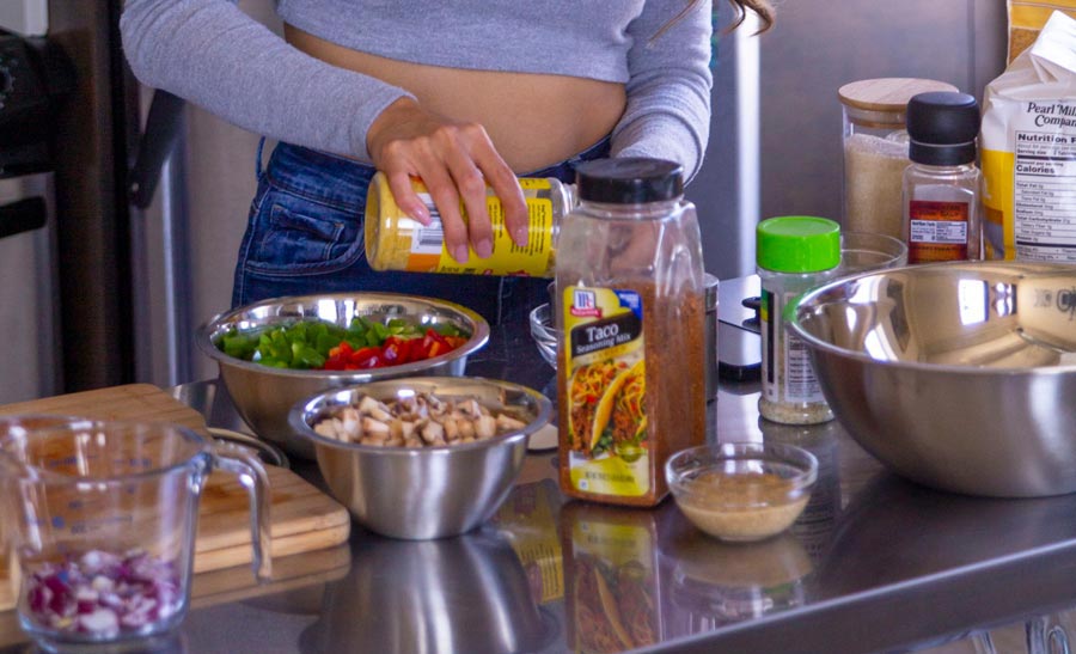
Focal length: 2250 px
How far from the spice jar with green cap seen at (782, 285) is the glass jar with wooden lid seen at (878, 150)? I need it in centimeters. 24.6 centimeters
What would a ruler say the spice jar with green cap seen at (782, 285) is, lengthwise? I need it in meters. 0.148 meters
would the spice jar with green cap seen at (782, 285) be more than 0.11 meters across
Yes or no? no
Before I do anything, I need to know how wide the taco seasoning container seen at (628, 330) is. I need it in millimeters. 91 millimeters
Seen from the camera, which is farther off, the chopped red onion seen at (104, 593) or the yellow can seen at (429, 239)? the yellow can
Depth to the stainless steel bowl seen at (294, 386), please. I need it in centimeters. 151.5 centimeters
